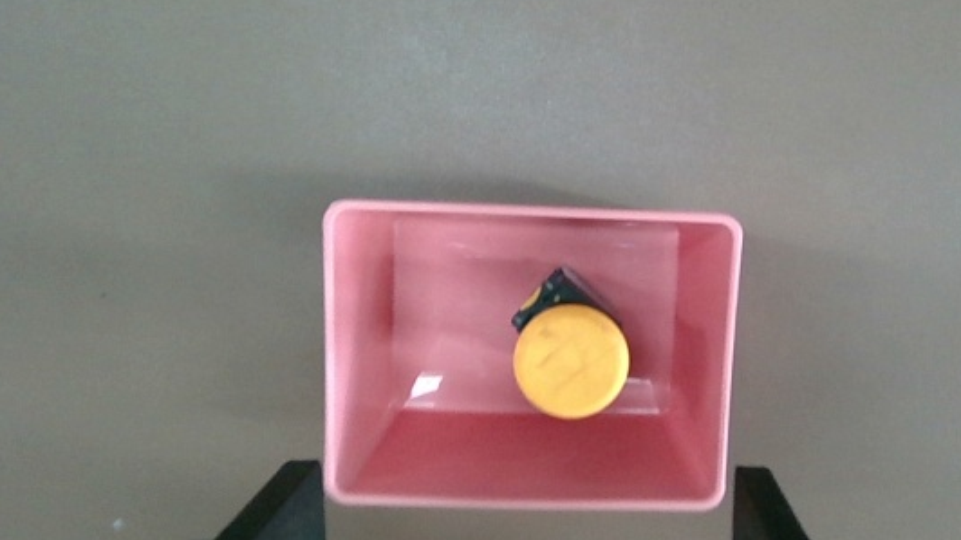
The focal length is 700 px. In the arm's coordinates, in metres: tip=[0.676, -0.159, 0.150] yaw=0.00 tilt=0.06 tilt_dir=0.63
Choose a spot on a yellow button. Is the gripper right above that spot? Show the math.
Yellow button: pixel (569, 362)
Going straight down, the gripper lands at: (536, 390)
Gap right in the image ≈ 0.011 m
Gap up in the image ≈ 0.010 m
Image right, in the arm's axes = (cos(yaw), sin(yaw)) = (cos(0.00), sin(0.00)) = (1.000, 0.000)
Image up, in the arm's axes = (-sin(yaw), cos(yaw)) = (0.000, 1.000)
Move = gap right * image right + gap up * image up = 0.011 * (1.000, 0.000) + 0.010 * (0.000, 1.000) = (0.011, 0.010) m
Goal = tip + move = (0.676, -0.159) + (0.011, 0.010) = (0.687, -0.149) m
Length of the move = sqrt(0.011^2 + 0.010^2) = 0.015 m
Lined up (within 0.02 m)? 0.015 < 0.02, so yes
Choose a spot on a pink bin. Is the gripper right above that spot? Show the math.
Pink bin: pixel (434, 425)
Going straight down, the gripper lands at: (536, 390)
Gap right in the image ≈ -0.046 m
Gap up in the image ≈ -0.036 m
Image right, in the arm's axes = (cos(yaw), sin(yaw)) = (cos(0.00), sin(0.00)) = (1.000, 0.000)
Image up, in the arm's axes = (-sin(yaw), cos(yaw)) = (0.000, 1.000)
Move = gap right * image right + gap up * image up = -0.046 * (1.000, 0.000) + (-0.036) * (0.000, 1.000) = (-0.046, -0.036) m
Goal = tip + move = (0.676, -0.159) + (-0.046, -0.036) = (0.630, -0.195) m
Length of the move = sqrt((-0.046)^2 + (-0.036)^2) = 0.058 m
Lined up (within 0.02 m)? 0.058 >= 0.02, so no
